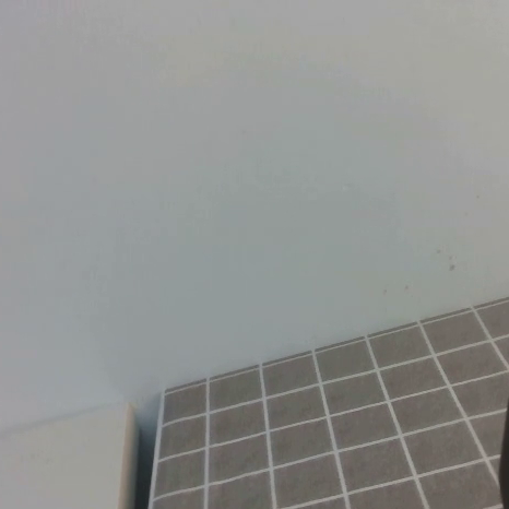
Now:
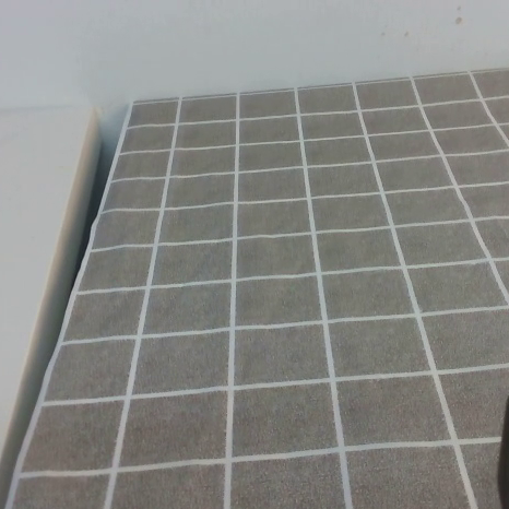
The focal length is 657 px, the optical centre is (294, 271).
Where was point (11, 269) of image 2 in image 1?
out of view
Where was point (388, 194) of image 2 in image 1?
[422, 478]
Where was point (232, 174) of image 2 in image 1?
[267, 471]
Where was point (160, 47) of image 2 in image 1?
[183, 338]
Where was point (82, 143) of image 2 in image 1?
[122, 452]
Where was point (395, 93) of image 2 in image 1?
[408, 343]
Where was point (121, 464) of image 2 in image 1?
out of view
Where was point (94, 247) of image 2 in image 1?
out of view
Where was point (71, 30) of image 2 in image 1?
[101, 340]
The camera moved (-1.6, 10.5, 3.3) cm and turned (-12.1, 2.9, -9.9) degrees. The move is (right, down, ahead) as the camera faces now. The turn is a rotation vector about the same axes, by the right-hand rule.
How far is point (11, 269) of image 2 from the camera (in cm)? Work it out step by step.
In image 1: out of view, so can't triangulate
Estimated depth: about 39.7 cm
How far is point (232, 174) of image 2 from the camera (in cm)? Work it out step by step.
In image 1: (267, 471)
Lens distortion: small
Corrected for the turn = (267, 471) rotated by (12.1, -2.9, 9.9) degrees = (214, 318)
Shift in y = 318 - 174 = 144 px
Pixels from centre = 318 - 271 = 47 px
Depth = (focal length * move down - pixels from centre * move ahead) / shift = (657 * 10.5 - 47 * 3.3) / 144 = (6898.5 - 155.1) / 144 = 6743.4 / 144 = 46.8 cm
